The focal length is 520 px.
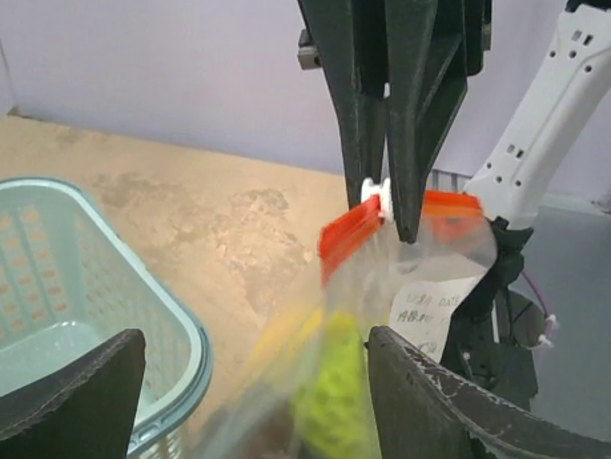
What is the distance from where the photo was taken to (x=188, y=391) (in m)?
0.309

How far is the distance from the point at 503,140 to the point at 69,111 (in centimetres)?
74.7

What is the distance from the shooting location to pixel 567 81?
452 millimetres

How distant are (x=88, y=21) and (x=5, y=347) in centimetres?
53.9

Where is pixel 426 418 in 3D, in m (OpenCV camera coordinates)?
(0.021, 0.033, 0.090)

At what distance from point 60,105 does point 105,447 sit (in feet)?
3.062

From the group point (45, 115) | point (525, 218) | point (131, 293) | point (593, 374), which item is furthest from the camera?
point (45, 115)

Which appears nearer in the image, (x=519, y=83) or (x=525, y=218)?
(x=525, y=218)

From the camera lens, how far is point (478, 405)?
8.8cm

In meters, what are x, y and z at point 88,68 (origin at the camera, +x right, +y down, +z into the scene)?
(-0.362, -0.268, 0.855)

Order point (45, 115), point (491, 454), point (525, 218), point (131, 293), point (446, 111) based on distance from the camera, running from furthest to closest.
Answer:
point (45, 115), point (525, 218), point (131, 293), point (446, 111), point (491, 454)

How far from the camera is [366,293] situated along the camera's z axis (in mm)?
171

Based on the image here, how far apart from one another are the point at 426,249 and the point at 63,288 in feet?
1.454

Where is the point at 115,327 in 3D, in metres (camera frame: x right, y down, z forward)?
(-0.187, 0.097, 0.497)

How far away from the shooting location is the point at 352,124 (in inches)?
6.90

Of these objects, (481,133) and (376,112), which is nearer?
(376,112)

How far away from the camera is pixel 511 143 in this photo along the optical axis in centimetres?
49.2

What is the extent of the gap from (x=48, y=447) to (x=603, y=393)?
600 mm

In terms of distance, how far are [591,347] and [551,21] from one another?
0.410m

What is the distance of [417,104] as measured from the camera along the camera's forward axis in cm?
16.9

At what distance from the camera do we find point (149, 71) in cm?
83.5

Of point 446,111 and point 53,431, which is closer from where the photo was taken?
point 53,431

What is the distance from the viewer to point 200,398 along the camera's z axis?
0.310m
